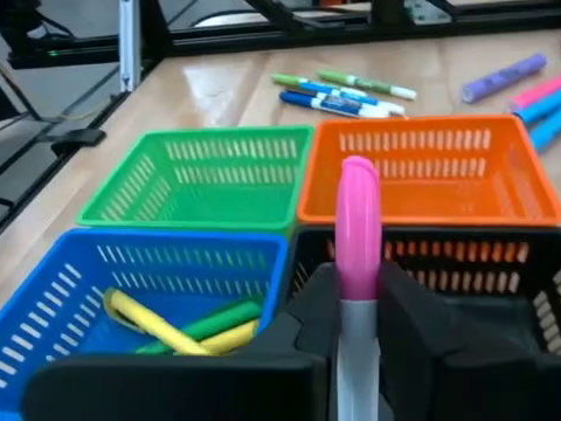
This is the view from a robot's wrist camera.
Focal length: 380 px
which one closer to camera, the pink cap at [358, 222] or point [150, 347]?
pink cap at [358, 222]
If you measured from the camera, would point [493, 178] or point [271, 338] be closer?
point [271, 338]
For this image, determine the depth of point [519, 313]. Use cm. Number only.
21.4
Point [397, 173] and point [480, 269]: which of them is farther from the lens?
point [397, 173]
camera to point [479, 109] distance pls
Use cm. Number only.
37.1
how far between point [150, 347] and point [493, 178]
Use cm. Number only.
27.1
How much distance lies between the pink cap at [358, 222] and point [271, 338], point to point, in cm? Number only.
4.8
